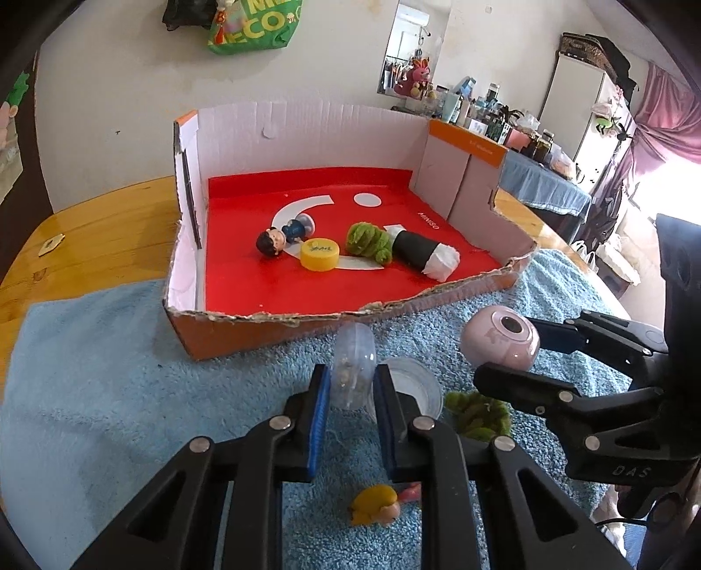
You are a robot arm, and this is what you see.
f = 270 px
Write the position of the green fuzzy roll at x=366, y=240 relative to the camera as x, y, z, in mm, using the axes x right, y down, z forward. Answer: (12, -50, 208)
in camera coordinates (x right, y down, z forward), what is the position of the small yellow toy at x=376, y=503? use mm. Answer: (11, 86, 92)
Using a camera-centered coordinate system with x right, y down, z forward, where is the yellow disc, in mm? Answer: (-23, -36, 194)
